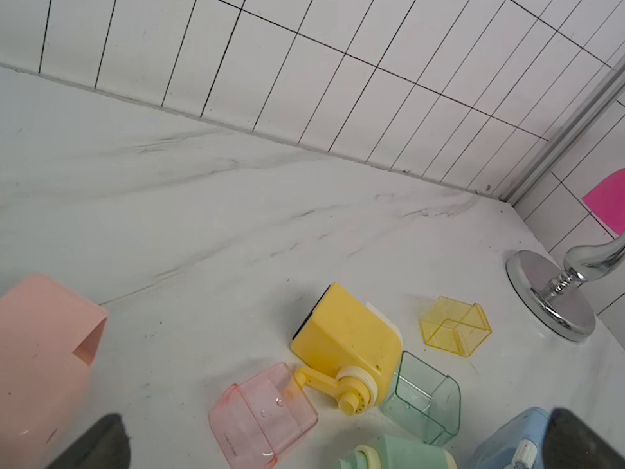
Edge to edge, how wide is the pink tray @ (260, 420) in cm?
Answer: 6.5 cm
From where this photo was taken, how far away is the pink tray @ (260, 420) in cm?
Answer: 28.1 cm
